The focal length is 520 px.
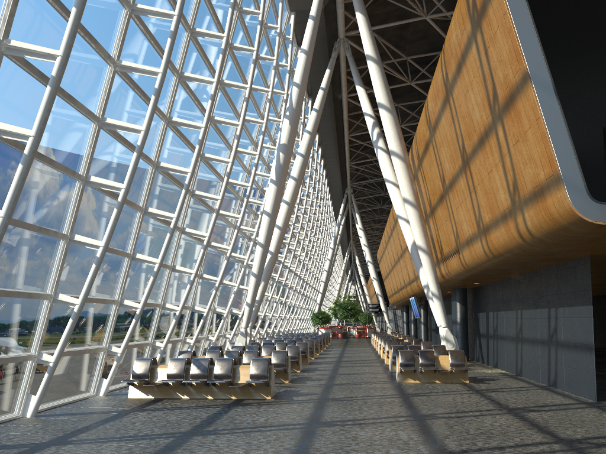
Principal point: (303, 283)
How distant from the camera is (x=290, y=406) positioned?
10.4 metres

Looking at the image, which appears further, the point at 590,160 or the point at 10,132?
the point at 590,160

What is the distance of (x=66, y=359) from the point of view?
34.8 ft

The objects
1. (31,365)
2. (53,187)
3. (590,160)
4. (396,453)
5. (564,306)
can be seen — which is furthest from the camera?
(590,160)

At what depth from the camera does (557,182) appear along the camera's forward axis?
7.69 m

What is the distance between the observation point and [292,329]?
46.9 m

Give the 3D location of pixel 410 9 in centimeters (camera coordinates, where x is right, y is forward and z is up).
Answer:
(486, 2363, 1244)

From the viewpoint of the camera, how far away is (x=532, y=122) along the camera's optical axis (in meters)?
8.00

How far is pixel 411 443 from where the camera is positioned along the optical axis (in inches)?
284

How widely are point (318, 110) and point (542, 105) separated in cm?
1607

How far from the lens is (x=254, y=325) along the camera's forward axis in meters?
29.7

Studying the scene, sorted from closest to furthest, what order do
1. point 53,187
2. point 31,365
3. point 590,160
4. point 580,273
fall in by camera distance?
1. point 53,187
2. point 31,365
3. point 580,273
4. point 590,160

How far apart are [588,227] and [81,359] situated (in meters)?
9.95

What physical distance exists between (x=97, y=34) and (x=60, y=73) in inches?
109

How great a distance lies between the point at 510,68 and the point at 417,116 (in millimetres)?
32801

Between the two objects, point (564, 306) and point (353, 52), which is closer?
point (564, 306)

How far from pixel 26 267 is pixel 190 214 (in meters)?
7.23

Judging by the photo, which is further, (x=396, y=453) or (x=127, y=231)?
(x=127, y=231)

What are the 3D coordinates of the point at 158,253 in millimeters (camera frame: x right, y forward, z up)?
(-3853, 13892, 791)

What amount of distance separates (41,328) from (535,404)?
31.5 ft

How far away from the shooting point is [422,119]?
15437 millimetres

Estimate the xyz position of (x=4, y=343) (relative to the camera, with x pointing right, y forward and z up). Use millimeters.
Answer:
(-4915, 8589, -991)

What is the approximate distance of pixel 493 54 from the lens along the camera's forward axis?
8770 millimetres
